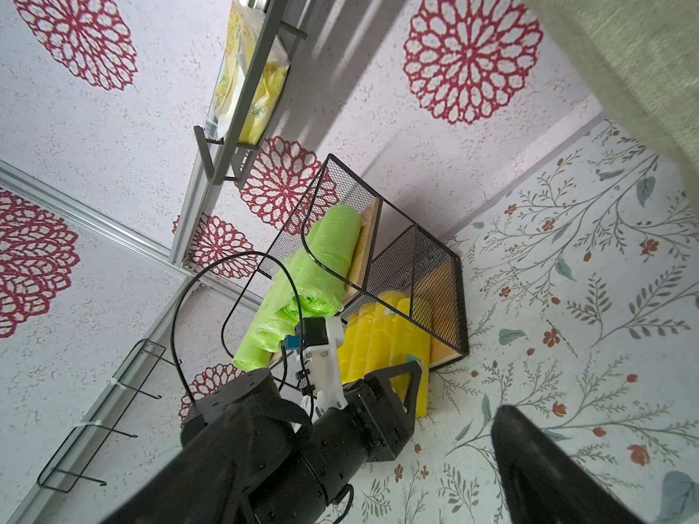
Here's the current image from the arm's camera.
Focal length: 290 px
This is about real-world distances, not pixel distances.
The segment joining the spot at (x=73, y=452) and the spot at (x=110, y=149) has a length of 52.3 cm.
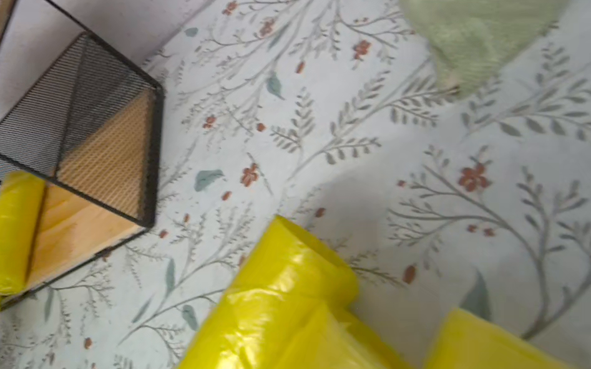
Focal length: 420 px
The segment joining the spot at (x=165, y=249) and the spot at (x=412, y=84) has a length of 21.2 cm.
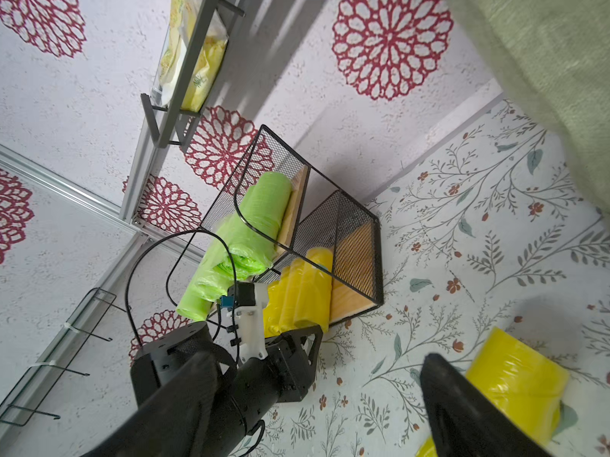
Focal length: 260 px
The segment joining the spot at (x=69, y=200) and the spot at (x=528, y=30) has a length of 95.8 cm.
